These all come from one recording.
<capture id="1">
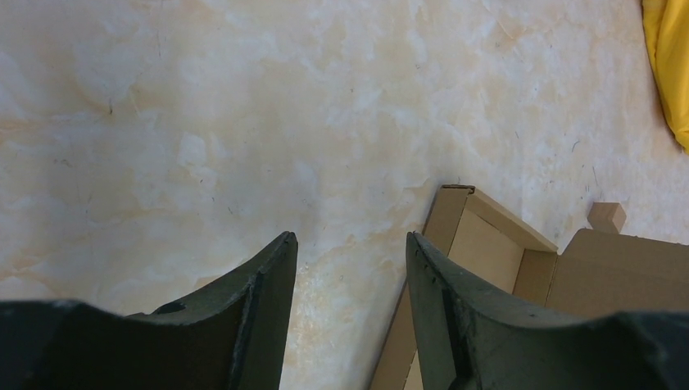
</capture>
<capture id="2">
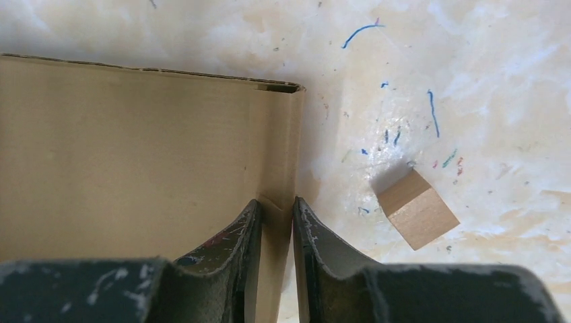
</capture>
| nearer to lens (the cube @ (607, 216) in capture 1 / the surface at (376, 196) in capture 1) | the surface at (376, 196) in capture 1 |
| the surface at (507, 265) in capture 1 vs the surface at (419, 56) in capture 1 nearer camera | the surface at (419, 56) in capture 1 |
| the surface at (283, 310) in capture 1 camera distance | 11.8 cm |
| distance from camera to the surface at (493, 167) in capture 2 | 15.0 cm |
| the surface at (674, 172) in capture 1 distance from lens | 51.7 cm |
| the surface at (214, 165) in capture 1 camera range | 19.2 cm |
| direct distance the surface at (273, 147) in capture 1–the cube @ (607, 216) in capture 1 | 37.1 cm |
